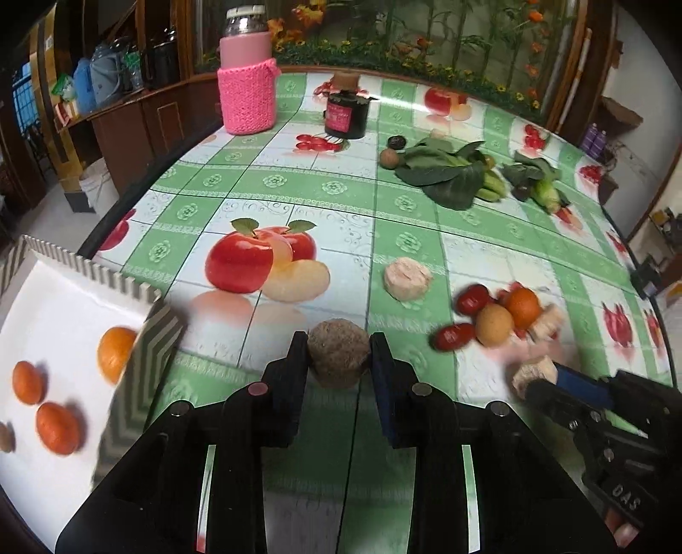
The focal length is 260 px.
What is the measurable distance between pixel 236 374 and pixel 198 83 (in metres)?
1.30

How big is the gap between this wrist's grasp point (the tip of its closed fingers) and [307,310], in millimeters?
36

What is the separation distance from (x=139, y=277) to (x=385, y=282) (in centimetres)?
18.1

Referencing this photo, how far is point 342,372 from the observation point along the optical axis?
0.11 metres

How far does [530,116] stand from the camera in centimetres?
84.9

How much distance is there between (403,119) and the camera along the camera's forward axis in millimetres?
376

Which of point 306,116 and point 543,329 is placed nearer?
point 543,329

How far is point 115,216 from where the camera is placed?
0.603ft

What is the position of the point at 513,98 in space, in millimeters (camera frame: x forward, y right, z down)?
(822, 844, -865)

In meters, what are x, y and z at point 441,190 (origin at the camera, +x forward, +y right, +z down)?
(0.239, 0.104, -0.089)

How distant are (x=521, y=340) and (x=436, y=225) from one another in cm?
12.2

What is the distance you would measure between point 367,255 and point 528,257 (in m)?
0.17

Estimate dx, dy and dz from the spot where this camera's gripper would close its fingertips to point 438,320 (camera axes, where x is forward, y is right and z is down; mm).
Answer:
(30, 66, -8)

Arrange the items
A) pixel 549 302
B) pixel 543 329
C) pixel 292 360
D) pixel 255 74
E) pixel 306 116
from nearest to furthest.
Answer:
1. pixel 292 360
2. pixel 543 329
3. pixel 549 302
4. pixel 255 74
5. pixel 306 116

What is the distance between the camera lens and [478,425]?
6.3 centimetres

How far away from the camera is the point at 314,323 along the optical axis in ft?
0.50

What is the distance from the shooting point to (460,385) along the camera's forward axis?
0.14m

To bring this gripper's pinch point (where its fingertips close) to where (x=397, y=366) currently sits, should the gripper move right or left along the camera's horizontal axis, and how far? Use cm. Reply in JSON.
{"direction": "right", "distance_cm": 2.2}

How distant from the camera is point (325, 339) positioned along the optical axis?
0.362ft

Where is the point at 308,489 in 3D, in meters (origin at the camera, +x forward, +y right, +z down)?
(0.096, -0.014, 0.101)

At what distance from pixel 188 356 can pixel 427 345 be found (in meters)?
0.14

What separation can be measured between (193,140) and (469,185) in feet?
1.14

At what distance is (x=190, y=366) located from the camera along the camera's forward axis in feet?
0.42

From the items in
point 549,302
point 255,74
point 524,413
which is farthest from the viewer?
point 255,74

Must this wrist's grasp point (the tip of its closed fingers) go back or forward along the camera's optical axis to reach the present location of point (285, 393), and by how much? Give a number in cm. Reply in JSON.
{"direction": "back", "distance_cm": 5.3}

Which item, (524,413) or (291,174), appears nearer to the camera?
(524,413)

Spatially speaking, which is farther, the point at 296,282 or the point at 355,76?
the point at 355,76
